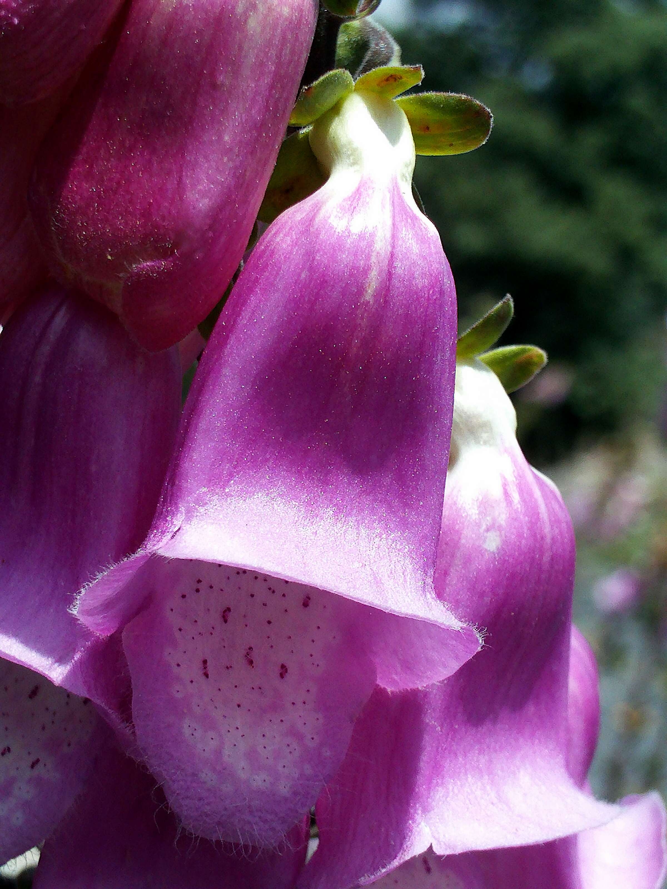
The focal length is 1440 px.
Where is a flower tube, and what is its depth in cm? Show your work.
Position in the image: (301, 499)
Endpoints: (221, 835), (392, 104)
Size in the image = √((392 - 221)² + (835 - 104)²) = 751 px
Actual size ≈ 4.7 cm
Depth = focal length × actual size / size in the image = 1440 × 4.7 / 751 = 9.0 cm
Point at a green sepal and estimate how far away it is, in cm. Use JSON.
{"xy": [447, 122], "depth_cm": 10.1}
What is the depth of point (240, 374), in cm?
8.8
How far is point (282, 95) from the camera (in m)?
0.09
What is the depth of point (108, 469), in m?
0.09
